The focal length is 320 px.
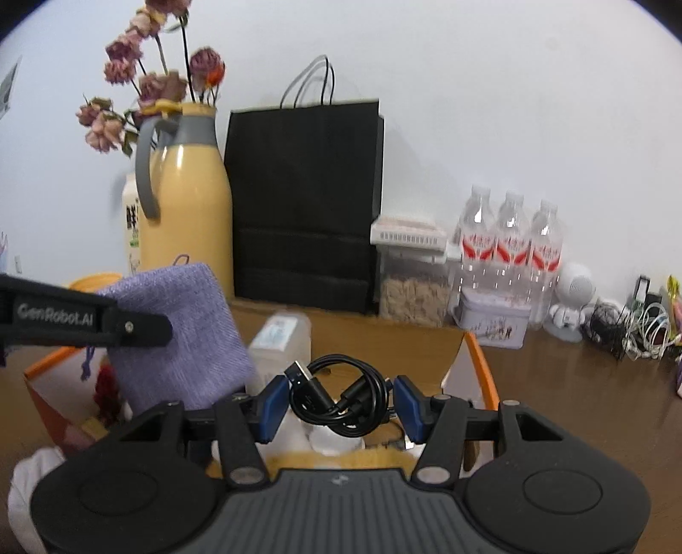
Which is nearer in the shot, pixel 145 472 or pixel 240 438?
pixel 145 472

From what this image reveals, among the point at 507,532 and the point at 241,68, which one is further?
the point at 241,68

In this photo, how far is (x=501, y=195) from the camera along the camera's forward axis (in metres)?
0.472

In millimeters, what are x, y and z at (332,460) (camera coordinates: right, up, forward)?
(-5, -80, 154)

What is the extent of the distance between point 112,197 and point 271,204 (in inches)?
21.79

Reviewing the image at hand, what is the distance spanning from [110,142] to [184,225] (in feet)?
0.871

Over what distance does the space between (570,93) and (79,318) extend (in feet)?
2.322

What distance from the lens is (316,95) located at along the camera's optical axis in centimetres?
47.9

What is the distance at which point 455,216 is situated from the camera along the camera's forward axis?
0.506m

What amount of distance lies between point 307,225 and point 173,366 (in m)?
0.322

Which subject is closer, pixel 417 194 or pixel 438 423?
pixel 438 423

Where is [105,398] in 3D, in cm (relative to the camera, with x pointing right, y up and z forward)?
(-19.0, -7.2, 19.4)

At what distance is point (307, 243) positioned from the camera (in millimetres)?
457

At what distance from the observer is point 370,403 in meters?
0.138

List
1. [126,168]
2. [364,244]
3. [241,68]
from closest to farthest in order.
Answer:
[364,244]
[241,68]
[126,168]

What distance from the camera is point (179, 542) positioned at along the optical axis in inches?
1.35

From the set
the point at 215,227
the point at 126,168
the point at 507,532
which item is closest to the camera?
the point at 507,532

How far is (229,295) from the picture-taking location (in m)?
0.430

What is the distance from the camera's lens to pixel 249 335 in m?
0.341

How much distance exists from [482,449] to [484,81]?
0.564 m

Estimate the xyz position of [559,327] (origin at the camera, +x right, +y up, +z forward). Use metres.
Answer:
(0.388, -0.034, 0.467)

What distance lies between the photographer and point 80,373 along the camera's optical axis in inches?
7.81

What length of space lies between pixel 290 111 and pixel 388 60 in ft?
0.705
